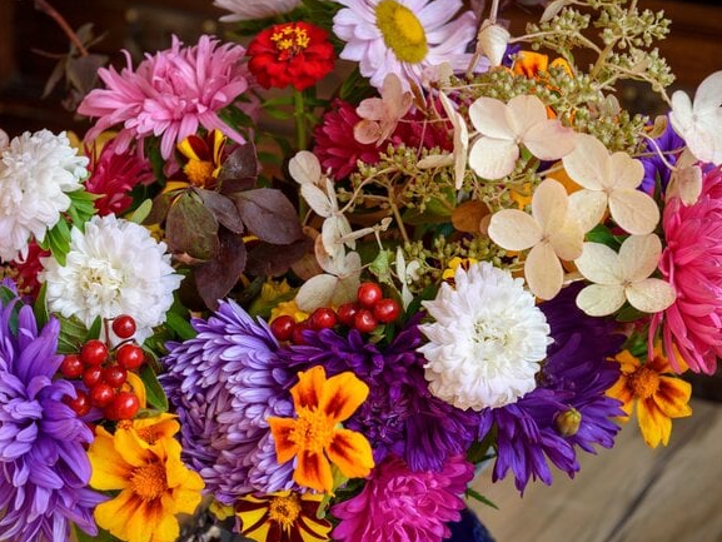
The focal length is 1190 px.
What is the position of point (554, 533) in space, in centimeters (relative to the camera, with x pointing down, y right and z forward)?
(21, 15, 94)

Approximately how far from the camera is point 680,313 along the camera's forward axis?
1.75 ft

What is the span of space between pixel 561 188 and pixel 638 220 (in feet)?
0.13

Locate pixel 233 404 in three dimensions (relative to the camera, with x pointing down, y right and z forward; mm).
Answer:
(59, -56, 528)

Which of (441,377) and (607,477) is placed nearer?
(441,377)

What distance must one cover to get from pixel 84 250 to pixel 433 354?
0.16 m

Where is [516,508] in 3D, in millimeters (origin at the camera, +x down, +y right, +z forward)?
(196, 128, 981)

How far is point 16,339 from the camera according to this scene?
0.53 metres

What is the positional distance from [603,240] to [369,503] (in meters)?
0.17

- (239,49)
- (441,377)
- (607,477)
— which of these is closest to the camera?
(441,377)

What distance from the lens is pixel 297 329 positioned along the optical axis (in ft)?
1.82

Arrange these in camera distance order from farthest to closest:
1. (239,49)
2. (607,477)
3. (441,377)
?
(607,477) → (239,49) → (441,377)

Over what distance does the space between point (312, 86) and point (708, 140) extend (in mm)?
239

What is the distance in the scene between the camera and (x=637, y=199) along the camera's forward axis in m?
0.52

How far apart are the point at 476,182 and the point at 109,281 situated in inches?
6.7

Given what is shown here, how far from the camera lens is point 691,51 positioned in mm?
1416

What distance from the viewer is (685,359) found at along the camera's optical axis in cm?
55

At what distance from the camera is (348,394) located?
1.69 ft

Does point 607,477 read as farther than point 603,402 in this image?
Yes

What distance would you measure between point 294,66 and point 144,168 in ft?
0.33

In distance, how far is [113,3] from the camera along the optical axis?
73.7 inches

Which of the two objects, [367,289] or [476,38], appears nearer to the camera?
[367,289]

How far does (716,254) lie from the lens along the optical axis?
522mm
